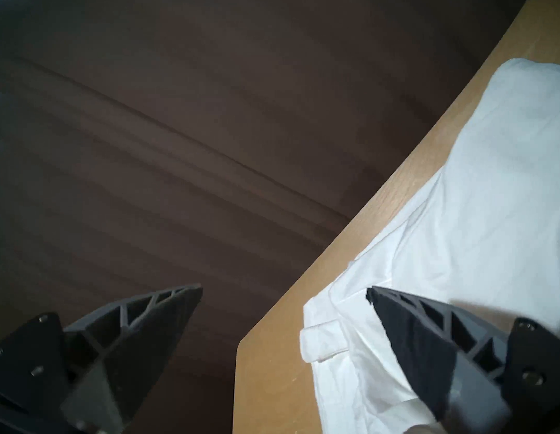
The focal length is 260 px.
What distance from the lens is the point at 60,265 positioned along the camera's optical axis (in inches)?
43.01

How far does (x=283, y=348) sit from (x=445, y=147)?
1.025 feet

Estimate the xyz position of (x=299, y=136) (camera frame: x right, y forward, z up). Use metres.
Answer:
(0.060, 0.777, 0.252)

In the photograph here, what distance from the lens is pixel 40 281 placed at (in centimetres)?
117.5

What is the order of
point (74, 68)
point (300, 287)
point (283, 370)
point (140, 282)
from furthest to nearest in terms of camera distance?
point (140, 282), point (74, 68), point (300, 287), point (283, 370)

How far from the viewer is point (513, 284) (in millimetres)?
128

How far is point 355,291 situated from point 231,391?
2.190 m

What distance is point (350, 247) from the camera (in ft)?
0.973

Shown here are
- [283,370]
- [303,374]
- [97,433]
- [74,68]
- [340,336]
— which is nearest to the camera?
[97,433]

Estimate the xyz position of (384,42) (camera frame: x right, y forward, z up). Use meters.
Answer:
(0.283, 0.618, 0.472)

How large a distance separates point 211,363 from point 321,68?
1807mm

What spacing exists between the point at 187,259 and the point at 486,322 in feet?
3.661

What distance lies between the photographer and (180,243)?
1018 mm

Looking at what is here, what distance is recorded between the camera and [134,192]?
0.876 metres

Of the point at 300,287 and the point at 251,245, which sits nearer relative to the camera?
the point at 300,287

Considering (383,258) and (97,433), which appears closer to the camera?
(97,433)

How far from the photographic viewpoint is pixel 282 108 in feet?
2.380

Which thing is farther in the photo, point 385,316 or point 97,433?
point 385,316

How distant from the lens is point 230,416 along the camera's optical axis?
5.719 ft

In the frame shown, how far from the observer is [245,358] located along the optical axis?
16.69 inches

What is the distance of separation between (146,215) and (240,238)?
14.39 inches

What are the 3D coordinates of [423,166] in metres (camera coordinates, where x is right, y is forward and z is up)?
(0.143, 0.239, 0.051)

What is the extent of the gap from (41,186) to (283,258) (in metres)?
1.014
